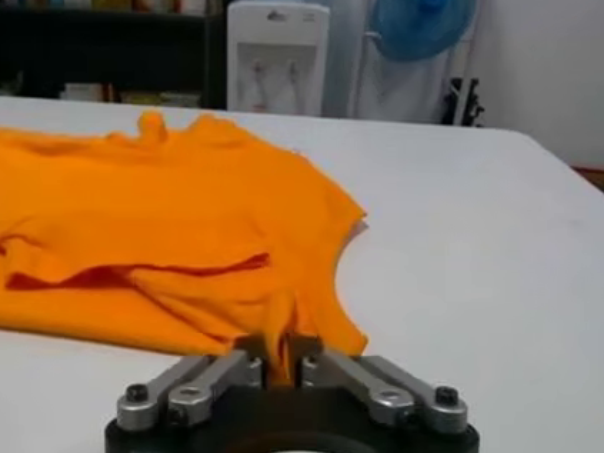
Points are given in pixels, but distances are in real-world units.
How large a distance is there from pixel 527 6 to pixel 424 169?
154.7 cm

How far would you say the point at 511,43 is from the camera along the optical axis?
1.75 m

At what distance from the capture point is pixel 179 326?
0.778 ft

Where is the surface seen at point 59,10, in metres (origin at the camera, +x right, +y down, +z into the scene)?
(-0.805, -0.715, 1.475)

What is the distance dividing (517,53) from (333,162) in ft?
5.19

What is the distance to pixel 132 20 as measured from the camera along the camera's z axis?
5.573 ft

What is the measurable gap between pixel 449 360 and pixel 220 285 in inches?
5.02

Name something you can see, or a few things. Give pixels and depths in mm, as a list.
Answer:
- shirt (77, 223): 303 mm

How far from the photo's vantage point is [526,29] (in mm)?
1727

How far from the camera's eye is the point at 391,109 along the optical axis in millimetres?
1849

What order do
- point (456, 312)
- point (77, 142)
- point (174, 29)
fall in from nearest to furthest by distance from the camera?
point (456, 312)
point (77, 142)
point (174, 29)

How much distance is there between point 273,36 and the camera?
137.5cm

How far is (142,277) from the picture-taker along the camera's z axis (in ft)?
0.85

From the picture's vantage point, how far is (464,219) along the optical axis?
38.3 centimetres

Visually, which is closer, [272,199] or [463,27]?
[272,199]

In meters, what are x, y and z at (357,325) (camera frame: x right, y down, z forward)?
(0.029, 0.053, 0.256)

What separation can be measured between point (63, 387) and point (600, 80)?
6.820 ft

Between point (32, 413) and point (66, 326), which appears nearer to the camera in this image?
point (32, 413)
